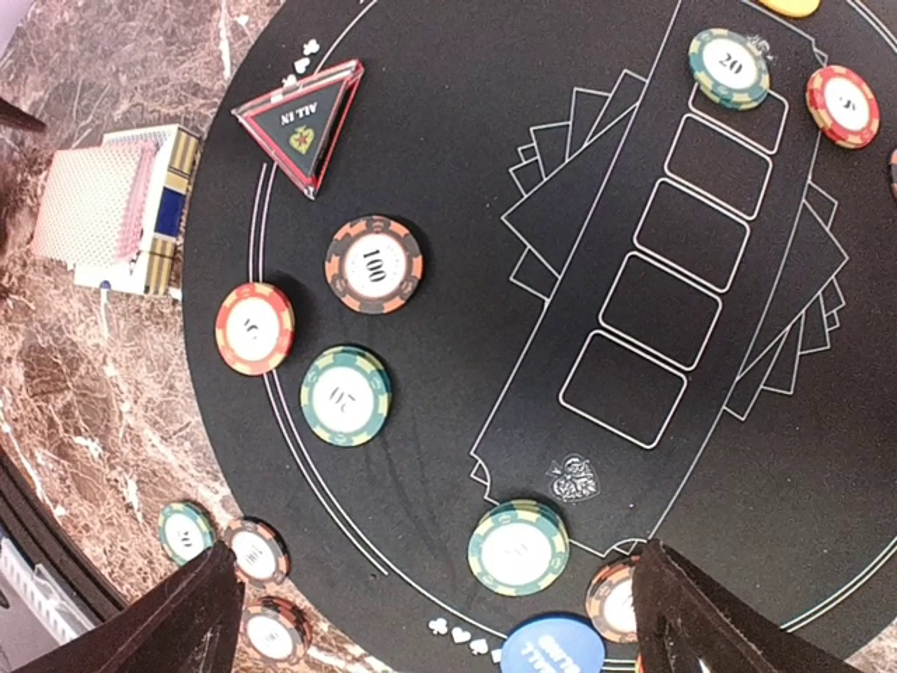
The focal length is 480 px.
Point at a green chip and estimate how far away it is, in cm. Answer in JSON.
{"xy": [346, 389], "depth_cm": 19.7}
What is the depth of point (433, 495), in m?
0.196
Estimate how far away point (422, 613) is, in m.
0.197
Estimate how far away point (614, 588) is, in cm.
17.1
